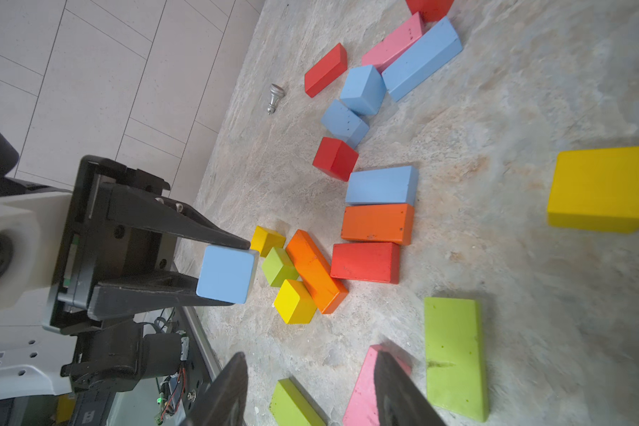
**What lateral offset do the fingertips have to make up to be aligned with the pink block at (405, 36)?**
Approximately 87 millimetres to the right.

**What lateral offset do the fingertips have to make up to be aligned with the green brick at (454, 351)?**
Approximately 87 millimetres to the right.

**What lateral offset do the fingertips have to make up to be aligned with the blue block at (438, 46)?**
Approximately 105 millimetres to the right.

**Is moving up or moving down in the wrist cam view what aims the gripper at the blue block at (438, 46)?**
I'd say up.

**What's the end-effector-frame vertical offset between the gripper's line and the pink block at (405, 36)?**
Estimate: 137 millimetres up.

